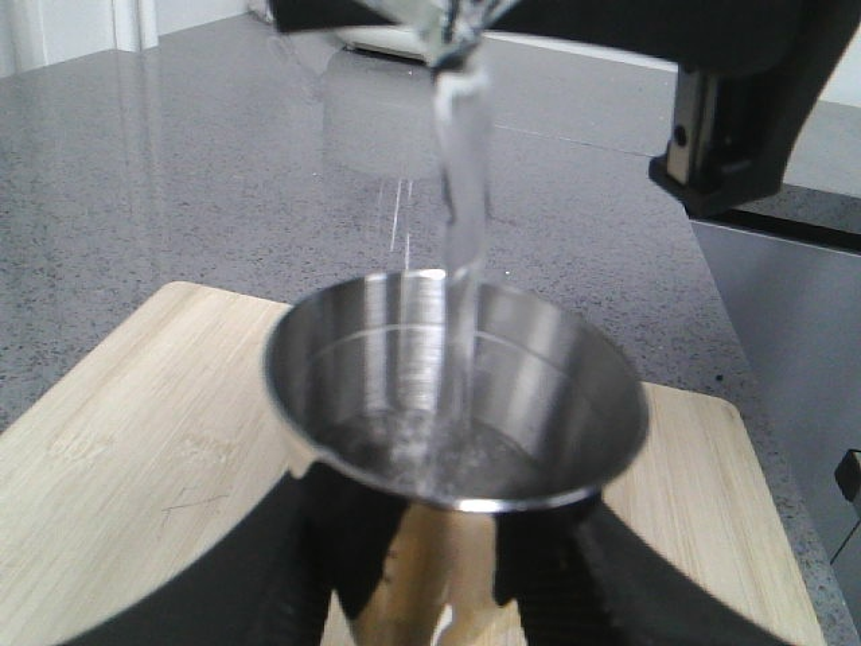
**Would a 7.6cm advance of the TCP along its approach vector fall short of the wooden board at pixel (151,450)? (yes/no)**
Yes

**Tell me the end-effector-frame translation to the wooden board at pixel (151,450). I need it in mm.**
96mm to the left, 61mm down and 105mm forward.

